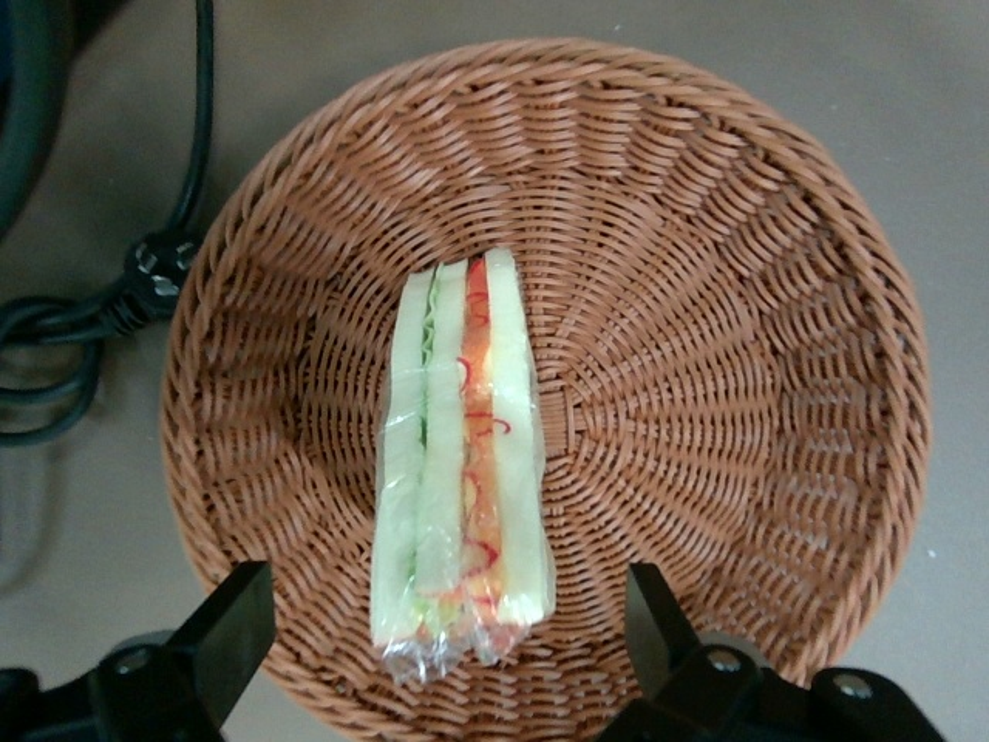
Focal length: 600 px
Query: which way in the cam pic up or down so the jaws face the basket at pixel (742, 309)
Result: Shift up, then it points at the basket at pixel (742, 309).
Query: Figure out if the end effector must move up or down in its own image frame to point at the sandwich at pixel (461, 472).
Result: Up, as the camera sees it.
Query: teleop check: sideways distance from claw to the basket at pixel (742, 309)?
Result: Should be 11.9 cm right.
